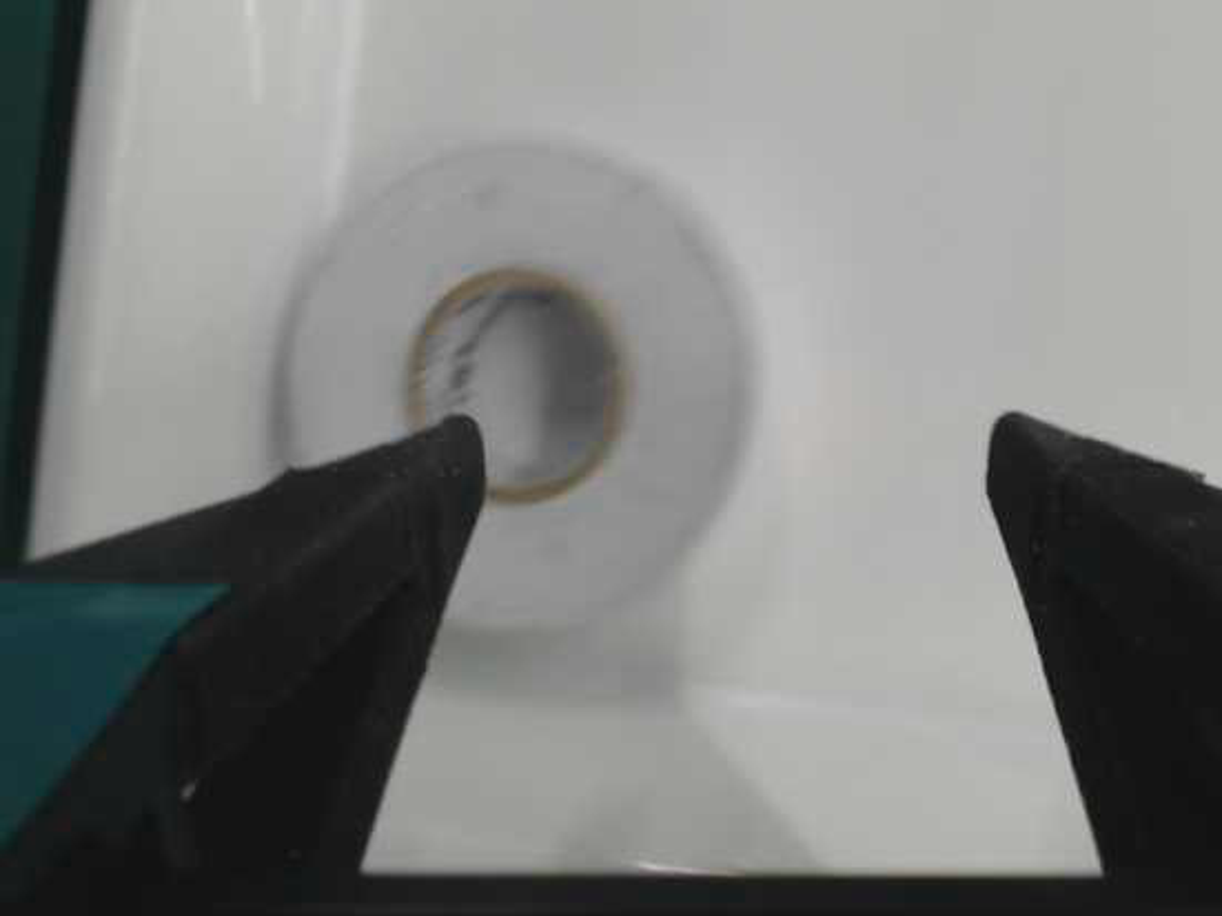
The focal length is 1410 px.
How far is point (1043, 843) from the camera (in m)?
0.221
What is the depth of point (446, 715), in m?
0.237
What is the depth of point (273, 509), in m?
0.127
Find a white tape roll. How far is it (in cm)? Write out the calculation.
Location: (515, 384)
Opposite edges: (359, 213), (696, 535)
Apparent size = sqrt((696 - 359)^2 + (535 - 213)^2) = 466 px
Physical size: about 7.2 cm
Distance = focal length * physical size / apparent size = 1410 * 7.2 / 466 = 21.8 cm
